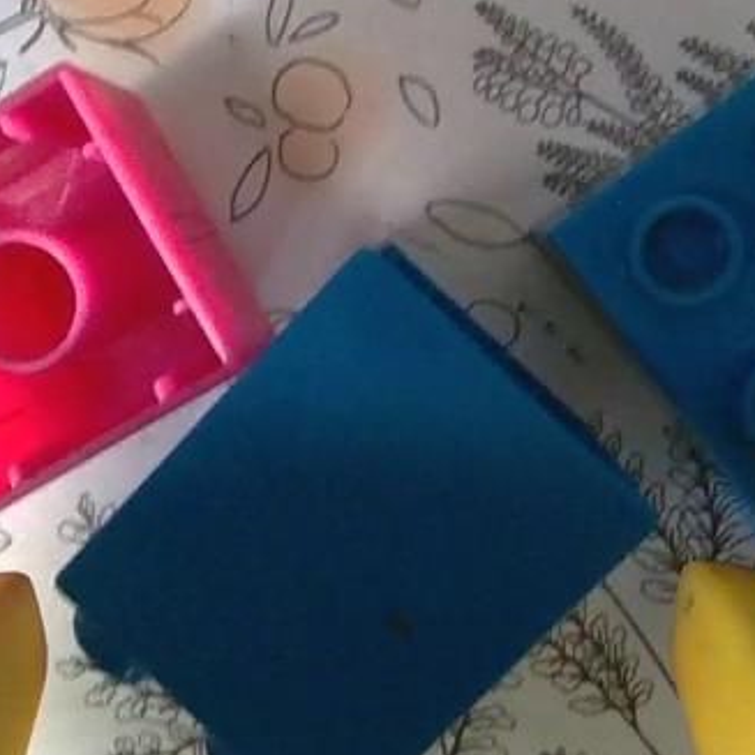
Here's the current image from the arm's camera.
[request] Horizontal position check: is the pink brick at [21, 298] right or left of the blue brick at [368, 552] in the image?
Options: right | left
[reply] left
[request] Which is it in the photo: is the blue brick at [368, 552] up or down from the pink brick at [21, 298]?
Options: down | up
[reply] down
